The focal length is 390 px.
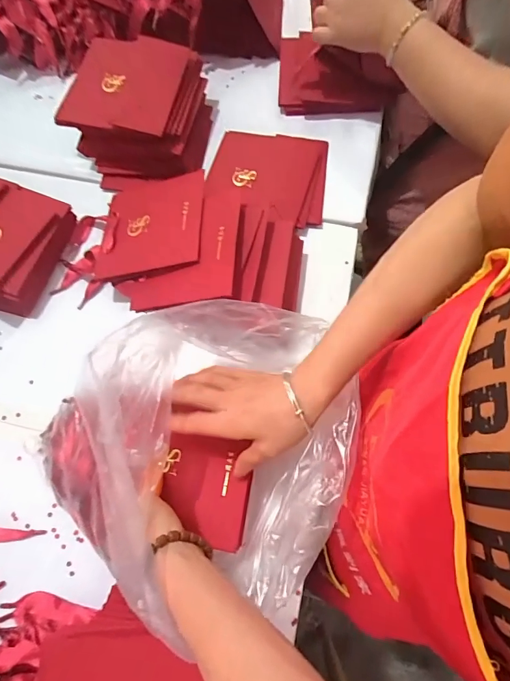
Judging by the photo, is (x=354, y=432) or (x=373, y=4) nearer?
(x=354, y=432)

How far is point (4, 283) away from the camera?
0.47 m

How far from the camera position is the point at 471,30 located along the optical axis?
16.90 inches

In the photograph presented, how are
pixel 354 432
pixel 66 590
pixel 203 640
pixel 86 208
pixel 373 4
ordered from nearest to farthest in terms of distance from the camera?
pixel 203 640
pixel 354 432
pixel 66 590
pixel 373 4
pixel 86 208

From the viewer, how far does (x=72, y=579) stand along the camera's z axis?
0.41 metres

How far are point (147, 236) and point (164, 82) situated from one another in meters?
0.21

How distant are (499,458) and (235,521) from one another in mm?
282

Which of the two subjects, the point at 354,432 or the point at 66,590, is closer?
the point at 354,432

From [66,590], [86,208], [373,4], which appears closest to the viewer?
[66,590]

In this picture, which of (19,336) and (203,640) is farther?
(19,336)

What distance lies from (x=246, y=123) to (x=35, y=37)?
353mm

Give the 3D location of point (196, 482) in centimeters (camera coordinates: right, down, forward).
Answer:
(-5.9, 14.3, 38.9)

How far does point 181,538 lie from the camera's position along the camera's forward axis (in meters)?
0.31

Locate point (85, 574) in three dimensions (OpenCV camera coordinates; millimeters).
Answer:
(-179, 247, 409)

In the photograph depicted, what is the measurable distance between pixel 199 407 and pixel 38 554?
259mm

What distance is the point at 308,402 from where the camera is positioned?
323 mm

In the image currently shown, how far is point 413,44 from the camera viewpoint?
451mm

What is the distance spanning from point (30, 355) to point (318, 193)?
437 millimetres

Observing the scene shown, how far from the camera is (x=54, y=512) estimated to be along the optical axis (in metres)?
0.43

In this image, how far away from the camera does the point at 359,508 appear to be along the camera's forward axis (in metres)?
0.35

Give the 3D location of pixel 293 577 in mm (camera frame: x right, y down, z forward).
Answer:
(30, 187, 306)

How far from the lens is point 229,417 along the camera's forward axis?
0.34 m

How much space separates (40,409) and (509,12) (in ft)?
2.24
